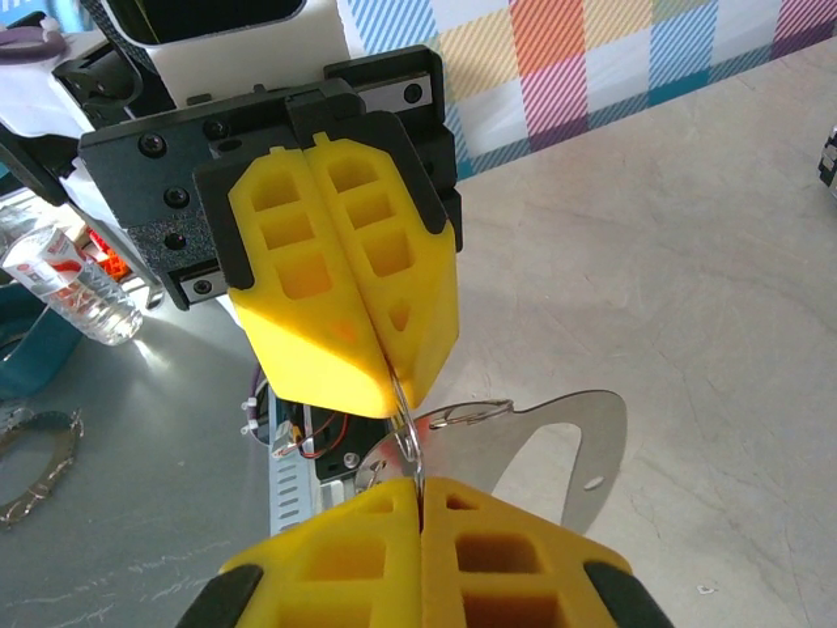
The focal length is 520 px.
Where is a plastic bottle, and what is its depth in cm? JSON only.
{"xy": [42, 258], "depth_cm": 56.0}
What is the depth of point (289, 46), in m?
0.142
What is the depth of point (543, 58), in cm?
64.4
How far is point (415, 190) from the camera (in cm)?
11.7
